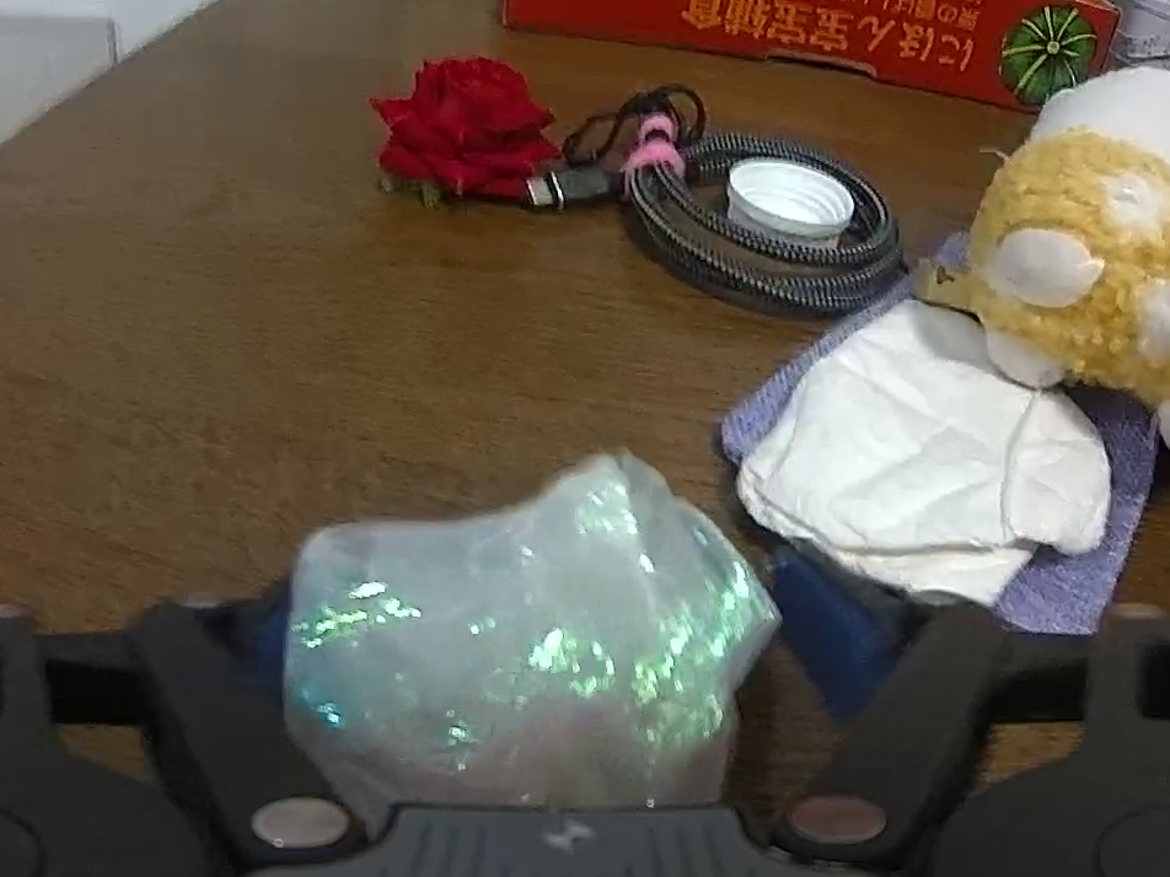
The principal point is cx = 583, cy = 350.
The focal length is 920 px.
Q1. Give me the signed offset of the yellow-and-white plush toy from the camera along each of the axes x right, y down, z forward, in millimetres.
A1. (123, -14, 182)

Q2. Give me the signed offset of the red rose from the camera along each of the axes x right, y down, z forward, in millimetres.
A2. (-31, -63, 275)

